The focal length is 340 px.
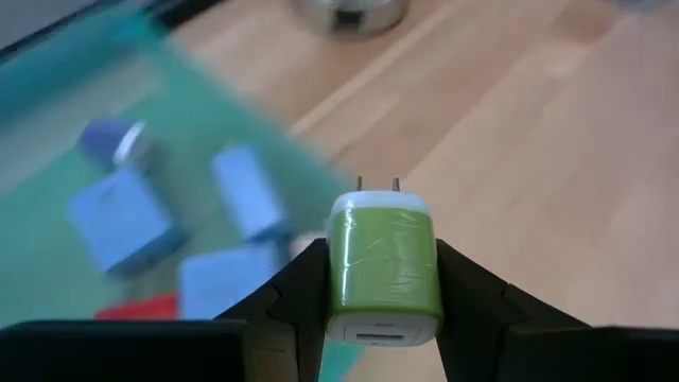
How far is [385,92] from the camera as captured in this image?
0.983 ft

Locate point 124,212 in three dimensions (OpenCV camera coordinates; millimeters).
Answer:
(-132, 11, 206)

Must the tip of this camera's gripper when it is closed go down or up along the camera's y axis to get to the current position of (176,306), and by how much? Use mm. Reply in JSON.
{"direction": "down", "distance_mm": 43}

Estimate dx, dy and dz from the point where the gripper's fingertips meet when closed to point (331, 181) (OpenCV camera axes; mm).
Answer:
(-19, -29, 150)

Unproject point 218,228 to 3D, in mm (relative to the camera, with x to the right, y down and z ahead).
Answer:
(-86, 24, 236)

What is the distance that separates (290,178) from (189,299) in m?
0.108

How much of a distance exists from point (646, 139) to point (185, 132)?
398mm

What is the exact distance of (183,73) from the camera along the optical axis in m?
0.287

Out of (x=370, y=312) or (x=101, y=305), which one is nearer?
(x=370, y=312)

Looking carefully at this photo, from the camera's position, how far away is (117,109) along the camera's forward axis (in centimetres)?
26.6

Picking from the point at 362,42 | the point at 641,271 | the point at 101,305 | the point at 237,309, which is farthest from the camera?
the point at 362,42

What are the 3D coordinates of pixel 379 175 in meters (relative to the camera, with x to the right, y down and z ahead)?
(0.028, -0.015, 0.266)

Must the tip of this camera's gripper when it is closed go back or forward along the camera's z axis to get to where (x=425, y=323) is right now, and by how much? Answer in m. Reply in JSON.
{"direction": "back", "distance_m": 0.030}

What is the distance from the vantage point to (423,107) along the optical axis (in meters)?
0.297

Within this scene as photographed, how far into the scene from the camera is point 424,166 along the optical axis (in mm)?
273

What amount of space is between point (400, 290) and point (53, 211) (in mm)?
259

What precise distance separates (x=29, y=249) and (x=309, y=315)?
24.5 centimetres

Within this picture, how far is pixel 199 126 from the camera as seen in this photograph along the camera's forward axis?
0.268 metres

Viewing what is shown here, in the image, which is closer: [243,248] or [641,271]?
[243,248]

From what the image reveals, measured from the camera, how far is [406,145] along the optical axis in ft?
0.916

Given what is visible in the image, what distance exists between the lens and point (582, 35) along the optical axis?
1.166ft

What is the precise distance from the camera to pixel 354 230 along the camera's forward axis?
0.081 m

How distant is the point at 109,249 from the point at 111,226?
0.014 metres

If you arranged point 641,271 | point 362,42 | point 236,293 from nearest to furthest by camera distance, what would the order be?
point 236,293 < point 641,271 < point 362,42

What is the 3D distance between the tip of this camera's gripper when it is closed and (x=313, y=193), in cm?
14.9

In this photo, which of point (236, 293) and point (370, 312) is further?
point (236, 293)

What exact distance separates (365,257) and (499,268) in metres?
0.201
